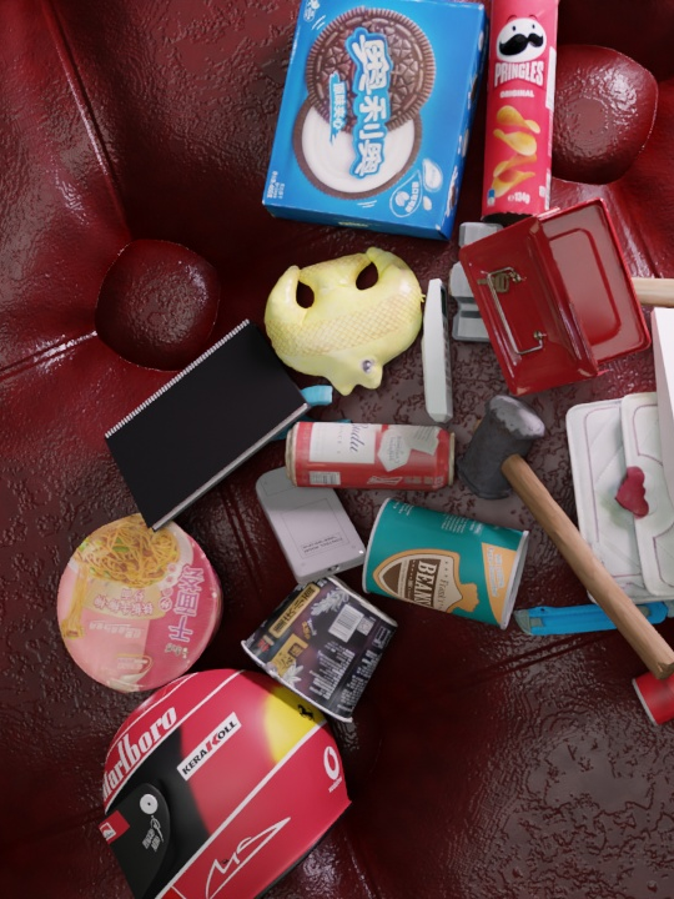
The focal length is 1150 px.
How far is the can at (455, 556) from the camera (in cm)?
114.2
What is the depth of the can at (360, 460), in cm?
116.8
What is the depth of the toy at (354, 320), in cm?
119.3
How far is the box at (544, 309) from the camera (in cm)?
108.7
